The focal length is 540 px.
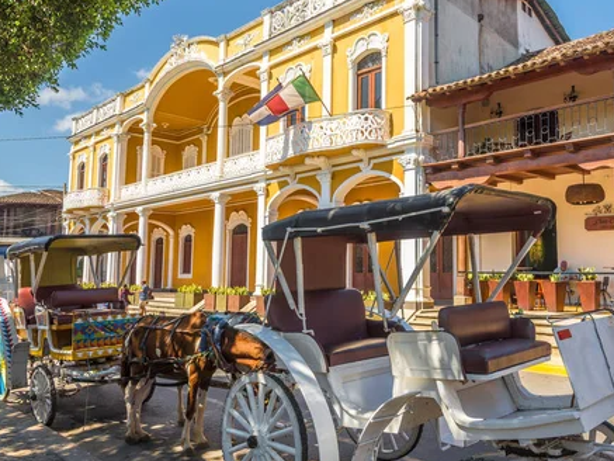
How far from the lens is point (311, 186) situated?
16646 millimetres

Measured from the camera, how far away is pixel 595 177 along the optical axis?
13376 mm

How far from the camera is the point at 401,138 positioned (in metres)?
14.0

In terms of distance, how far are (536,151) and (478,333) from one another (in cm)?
900

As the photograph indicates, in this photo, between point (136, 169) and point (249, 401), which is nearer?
point (249, 401)

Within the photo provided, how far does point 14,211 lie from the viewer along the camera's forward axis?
46029 mm

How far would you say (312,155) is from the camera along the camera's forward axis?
15554mm

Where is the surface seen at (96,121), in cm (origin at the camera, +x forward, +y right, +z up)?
(2902, -1098, 571)

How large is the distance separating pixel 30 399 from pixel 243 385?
13.0 ft

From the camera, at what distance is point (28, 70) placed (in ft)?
26.5

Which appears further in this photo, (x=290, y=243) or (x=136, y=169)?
(x=136, y=169)

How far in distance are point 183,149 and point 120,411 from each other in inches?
836

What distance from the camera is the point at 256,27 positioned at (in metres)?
19.0

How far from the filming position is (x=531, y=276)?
1151 cm

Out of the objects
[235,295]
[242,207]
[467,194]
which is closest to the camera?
[467,194]

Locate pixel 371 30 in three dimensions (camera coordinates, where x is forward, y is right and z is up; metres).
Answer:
(15.12, 1.84, 5.68)

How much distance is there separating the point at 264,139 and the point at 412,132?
5830 millimetres

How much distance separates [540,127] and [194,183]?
12.8 m

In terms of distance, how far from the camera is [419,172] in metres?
13.8

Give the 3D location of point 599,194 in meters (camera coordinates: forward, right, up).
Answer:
(12.44, 6.97, 0.85)

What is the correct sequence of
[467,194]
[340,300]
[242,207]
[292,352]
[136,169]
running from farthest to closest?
[136,169] → [242,207] → [340,300] → [292,352] → [467,194]

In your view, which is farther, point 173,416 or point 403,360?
point 173,416

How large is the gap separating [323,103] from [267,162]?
2.61m
